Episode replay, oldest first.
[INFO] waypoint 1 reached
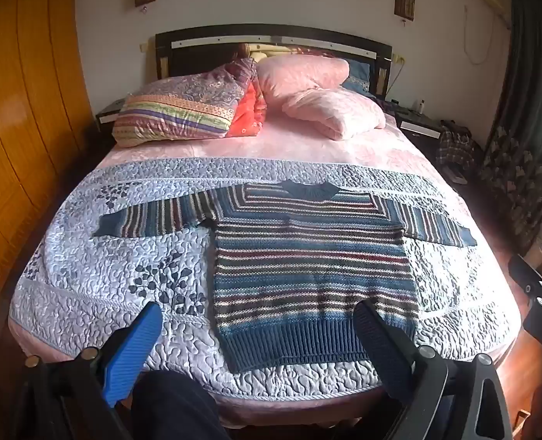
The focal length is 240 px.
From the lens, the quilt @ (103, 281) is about 48.8 centimeters away.
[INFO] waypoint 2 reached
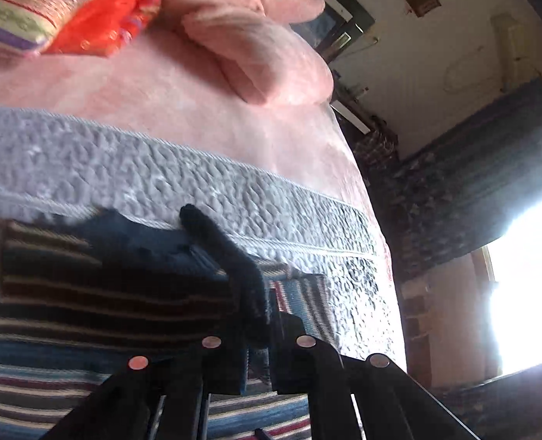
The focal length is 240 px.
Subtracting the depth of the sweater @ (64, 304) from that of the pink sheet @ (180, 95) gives 26.6 centimeters.
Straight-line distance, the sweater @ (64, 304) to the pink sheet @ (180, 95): 45.0 centimeters.
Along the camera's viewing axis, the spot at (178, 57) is 49.1 centimeters out.
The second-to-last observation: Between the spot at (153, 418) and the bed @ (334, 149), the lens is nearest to the spot at (153, 418).
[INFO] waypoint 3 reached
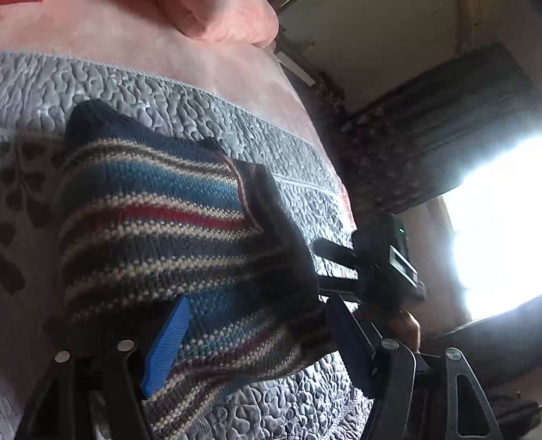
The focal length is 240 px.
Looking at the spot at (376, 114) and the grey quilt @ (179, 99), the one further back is the spot at (376, 114).
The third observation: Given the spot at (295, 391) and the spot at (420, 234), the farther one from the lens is the spot at (420, 234).
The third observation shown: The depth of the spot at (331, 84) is 184.9 centimeters.
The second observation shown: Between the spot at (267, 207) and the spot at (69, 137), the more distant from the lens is the spot at (267, 207).
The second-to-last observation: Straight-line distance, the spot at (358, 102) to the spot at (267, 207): 174.4 centimeters.
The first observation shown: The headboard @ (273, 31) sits 144.3 centimeters from the camera.
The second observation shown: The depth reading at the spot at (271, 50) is 48.9 centimeters.
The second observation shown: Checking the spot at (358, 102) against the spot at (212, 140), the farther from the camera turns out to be the spot at (358, 102).
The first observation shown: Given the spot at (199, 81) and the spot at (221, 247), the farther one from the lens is the spot at (199, 81).
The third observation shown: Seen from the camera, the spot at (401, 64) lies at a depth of 168.7 centimeters.
